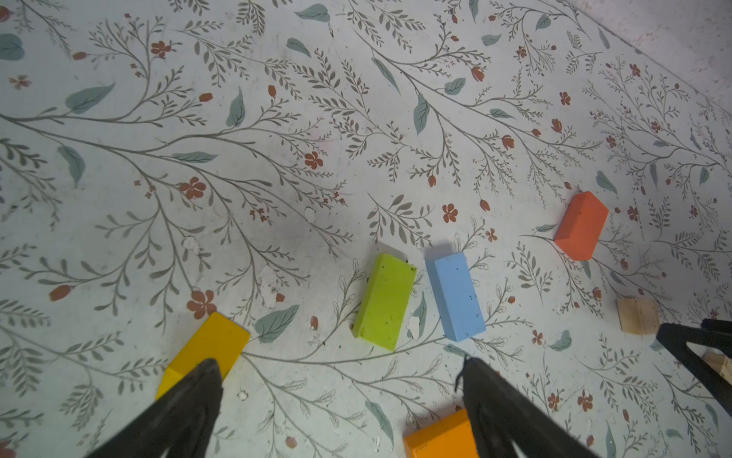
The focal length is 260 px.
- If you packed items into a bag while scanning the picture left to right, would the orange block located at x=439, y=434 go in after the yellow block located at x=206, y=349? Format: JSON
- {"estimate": "yes"}
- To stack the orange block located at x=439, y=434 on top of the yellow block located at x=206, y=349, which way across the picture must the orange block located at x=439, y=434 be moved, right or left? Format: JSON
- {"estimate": "left"}
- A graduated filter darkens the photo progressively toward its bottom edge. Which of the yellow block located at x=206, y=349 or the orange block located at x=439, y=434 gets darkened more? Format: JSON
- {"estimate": "the orange block"}
